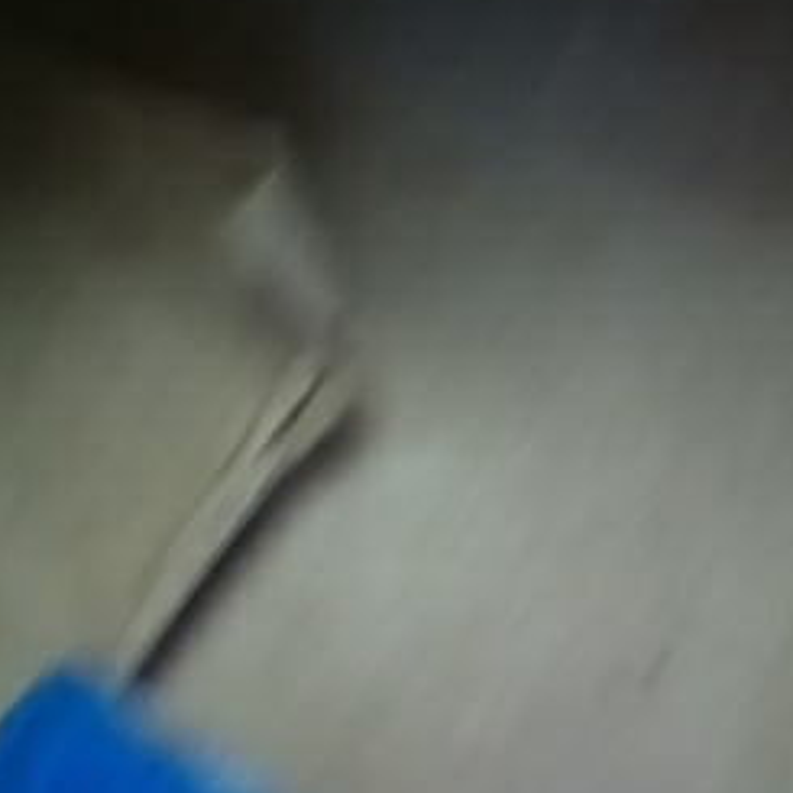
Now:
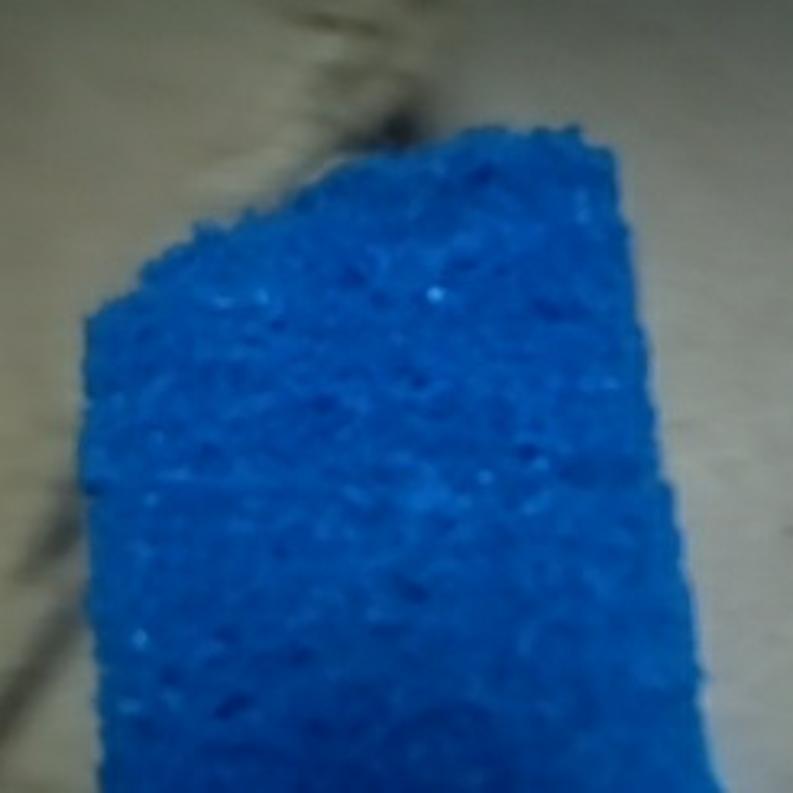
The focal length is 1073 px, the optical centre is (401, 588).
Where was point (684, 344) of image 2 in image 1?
[534, 552]
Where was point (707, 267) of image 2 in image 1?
[545, 498]
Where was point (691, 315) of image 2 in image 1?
[537, 532]
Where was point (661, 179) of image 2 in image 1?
[510, 441]
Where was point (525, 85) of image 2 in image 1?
[414, 386]
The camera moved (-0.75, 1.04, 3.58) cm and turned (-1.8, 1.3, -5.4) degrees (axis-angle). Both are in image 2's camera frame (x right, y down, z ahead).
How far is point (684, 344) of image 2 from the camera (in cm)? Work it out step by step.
Same point in image 1: (534, 552)
Lens distortion: small
Corrected for the turn = (534, 552) rotated by (1.8, -1.3, 5.4) degrees = (514, 530)
Shift in y = 530 − 344 = 186 px
Pixels from centre = 530 − 588 = -58 px
Depth = (focal length × move down − pixels from centre × move ahead) / shift = (1073 × 1.04 − (-58) × 3.58) / 186 = (1115.92 − (-207.64)) / 186 = 1323.56 / 186 = 7.1 cm
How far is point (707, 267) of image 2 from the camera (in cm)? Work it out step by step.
Same point in image 1: (545, 498)
Lens distortion: small
Corrected for the turn = (545, 498) rotated by (1.8, -1.3, 5.4) degrees = (530, 477)
Shift in y = 477 − 267 = 210 px
Pixels from centre = 477 − 588 = -111 px
Depth = (focal length × move down − pixels from centre × move ahead) / shift = (1073 × 1.04 − (-111) × 3.58) / 210 = (1115.92 − (-397.38)) / 210 = 1513.3 / 210 = 7.2 cm
